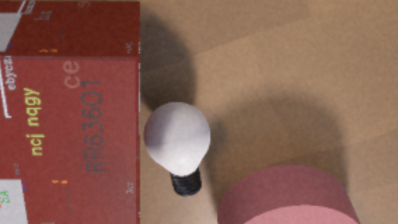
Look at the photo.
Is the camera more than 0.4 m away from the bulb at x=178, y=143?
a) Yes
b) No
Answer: b)
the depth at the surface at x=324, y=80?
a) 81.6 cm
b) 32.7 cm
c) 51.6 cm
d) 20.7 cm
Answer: d)
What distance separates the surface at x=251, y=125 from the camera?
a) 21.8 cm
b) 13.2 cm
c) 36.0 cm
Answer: a)
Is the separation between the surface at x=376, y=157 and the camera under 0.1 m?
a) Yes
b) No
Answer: b)
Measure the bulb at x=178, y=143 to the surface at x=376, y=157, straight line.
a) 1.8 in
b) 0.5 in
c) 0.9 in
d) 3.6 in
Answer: d)
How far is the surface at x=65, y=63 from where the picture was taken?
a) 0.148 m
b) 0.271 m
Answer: a)
